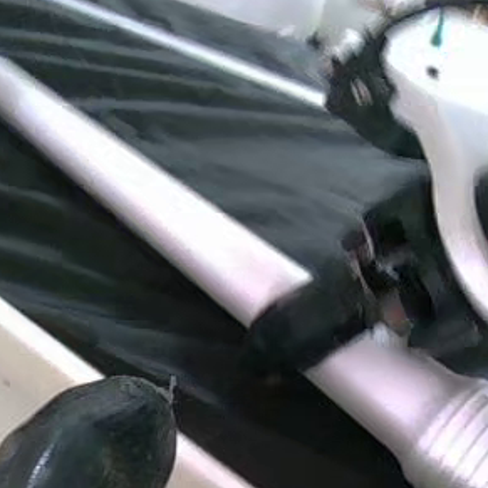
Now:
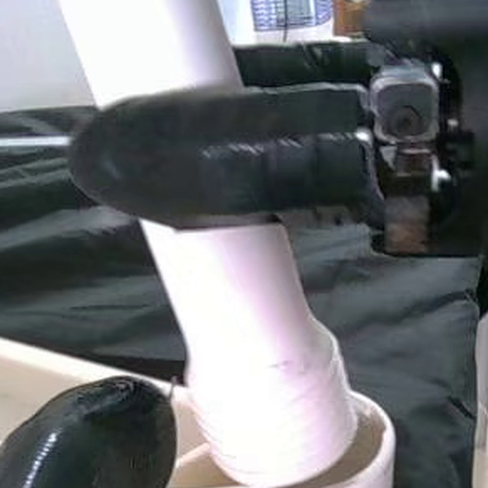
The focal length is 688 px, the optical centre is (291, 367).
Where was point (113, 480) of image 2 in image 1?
on the gripper
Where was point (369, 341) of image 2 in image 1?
hidden
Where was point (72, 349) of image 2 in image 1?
[108, 339]
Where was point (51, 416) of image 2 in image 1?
on the gripper
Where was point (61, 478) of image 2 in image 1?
on the gripper
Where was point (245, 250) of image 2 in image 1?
out of view
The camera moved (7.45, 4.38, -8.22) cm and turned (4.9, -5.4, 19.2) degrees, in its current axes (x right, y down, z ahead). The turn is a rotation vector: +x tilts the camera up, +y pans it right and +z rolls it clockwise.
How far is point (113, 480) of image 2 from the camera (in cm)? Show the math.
Match in image 1: it moves with the camera, so can't triangulate
Estimated depth ≈ 8.1 cm
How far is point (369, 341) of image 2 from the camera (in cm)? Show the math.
Match in image 1: hidden, so can't triangulate
Estimated depth ≈ 36.0 cm
